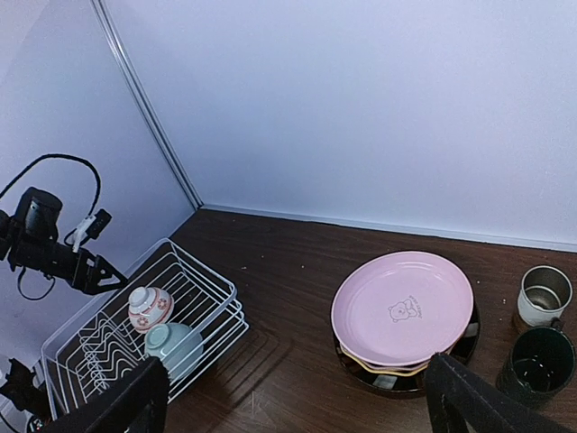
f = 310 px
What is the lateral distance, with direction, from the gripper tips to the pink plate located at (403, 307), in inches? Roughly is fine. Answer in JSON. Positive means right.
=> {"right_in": 6}
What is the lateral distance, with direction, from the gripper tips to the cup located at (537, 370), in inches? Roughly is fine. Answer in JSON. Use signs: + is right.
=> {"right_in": 13}
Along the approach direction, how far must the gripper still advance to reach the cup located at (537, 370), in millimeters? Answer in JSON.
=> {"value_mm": 114}
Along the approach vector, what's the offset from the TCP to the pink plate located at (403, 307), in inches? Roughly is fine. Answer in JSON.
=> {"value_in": 10}
